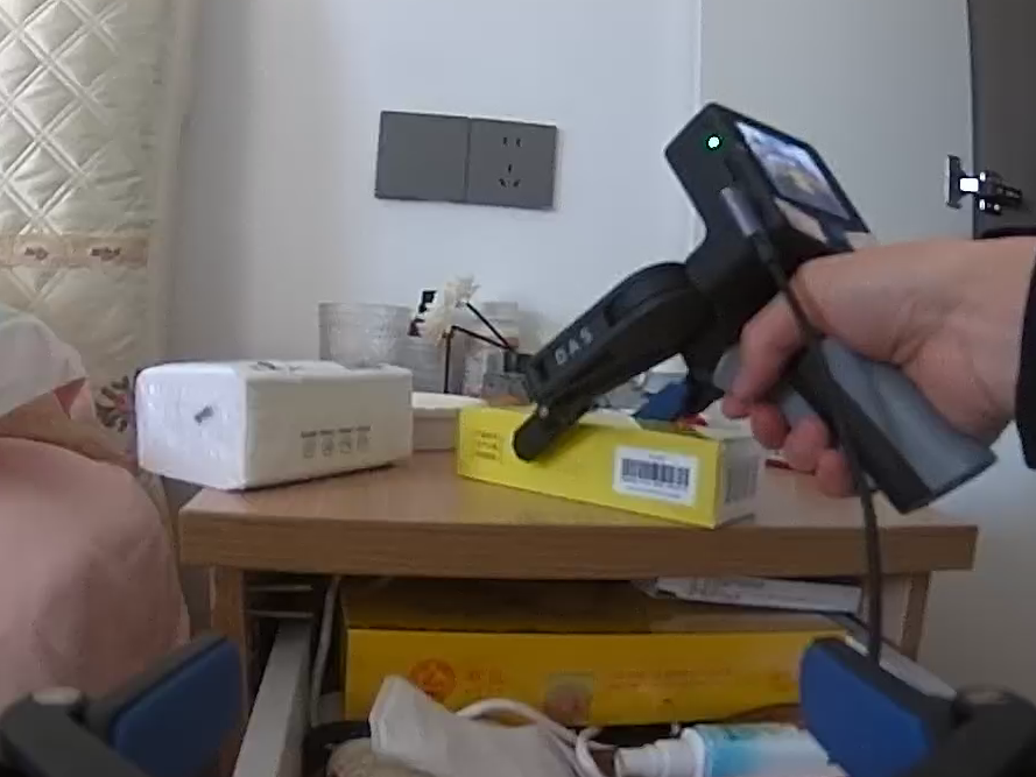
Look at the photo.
Q1. Edge to edge, how wide is the white tissue pack at (210,421)?
A1. 5.9 cm.

Q2. Find the real distance, not the image one, between the large yellow box at (683,473) and the white tissue pack at (210,421).
A2. 22.6 cm.

Q3. Find the depth of the large yellow box at (683,473).
A3. 39.2 cm.

Q4. Depth to the white tissue pack at (210,421), please.
A4. 39.8 cm.

